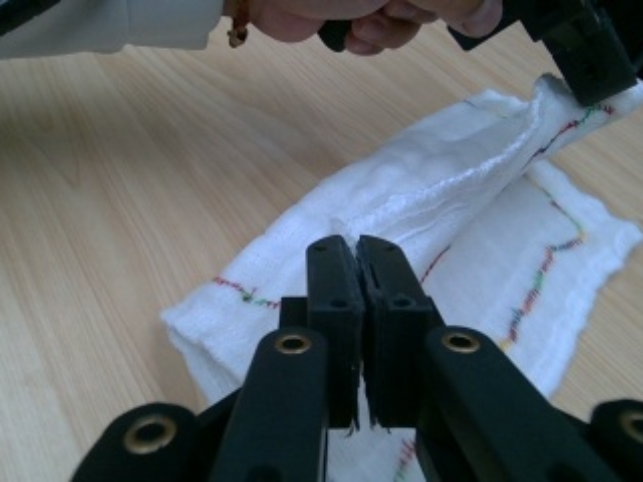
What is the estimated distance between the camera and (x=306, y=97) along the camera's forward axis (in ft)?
0.995

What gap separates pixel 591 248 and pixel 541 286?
54 millimetres

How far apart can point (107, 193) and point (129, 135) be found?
47mm

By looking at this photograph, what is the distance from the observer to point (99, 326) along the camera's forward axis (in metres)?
0.182

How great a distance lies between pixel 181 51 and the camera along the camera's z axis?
12.24 inches

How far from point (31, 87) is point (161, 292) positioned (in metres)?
0.171

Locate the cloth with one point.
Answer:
(453, 189)

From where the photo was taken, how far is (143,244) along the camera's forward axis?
0.688 feet

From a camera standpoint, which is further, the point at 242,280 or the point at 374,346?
the point at 242,280

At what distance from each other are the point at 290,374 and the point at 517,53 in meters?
0.430

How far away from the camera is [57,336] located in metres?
0.176

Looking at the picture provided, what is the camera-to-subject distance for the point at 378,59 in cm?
35.2

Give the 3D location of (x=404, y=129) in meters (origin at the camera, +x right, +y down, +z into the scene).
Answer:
(0.055, -0.074, 0.291)

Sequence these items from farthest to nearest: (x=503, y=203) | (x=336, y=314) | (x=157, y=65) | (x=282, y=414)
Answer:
(x=157, y=65) → (x=503, y=203) → (x=336, y=314) → (x=282, y=414)

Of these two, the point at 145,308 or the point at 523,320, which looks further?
the point at 523,320

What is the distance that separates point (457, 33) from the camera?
0.197 meters

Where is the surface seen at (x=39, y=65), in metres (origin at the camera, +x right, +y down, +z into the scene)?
(-0.181, -0.113, 0.275)

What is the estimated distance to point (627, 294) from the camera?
0.810ft
